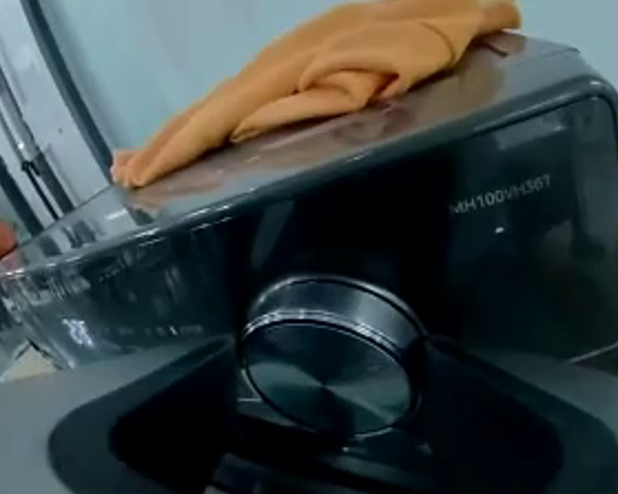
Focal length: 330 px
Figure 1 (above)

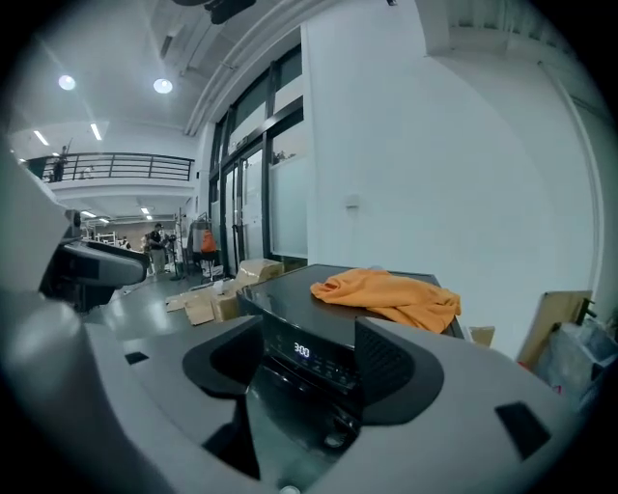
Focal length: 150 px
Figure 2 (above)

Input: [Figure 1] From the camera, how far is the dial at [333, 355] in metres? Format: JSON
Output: {"result_m": 0.102}
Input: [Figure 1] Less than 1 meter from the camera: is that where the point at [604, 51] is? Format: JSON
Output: {"result": true}
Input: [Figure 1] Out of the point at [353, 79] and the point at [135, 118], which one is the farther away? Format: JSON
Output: {"result": "point at [135, 118]"}
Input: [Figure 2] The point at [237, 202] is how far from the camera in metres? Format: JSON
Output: {"result_m": 2.446}
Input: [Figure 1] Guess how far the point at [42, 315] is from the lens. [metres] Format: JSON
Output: {"result_m": 0.226}
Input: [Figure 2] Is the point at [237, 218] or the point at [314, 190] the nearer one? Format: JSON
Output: {"result": "point at [314, 190]"}
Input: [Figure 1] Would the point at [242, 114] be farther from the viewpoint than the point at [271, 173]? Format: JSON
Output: {"result": true}
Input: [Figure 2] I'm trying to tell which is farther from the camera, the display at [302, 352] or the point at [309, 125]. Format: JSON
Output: {"result": "point at [309, 125]"}
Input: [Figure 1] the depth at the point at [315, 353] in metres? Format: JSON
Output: {"result_m": 0.104}
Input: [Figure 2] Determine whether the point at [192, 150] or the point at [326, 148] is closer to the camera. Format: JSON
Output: {"result": "point at [326, 148]"}
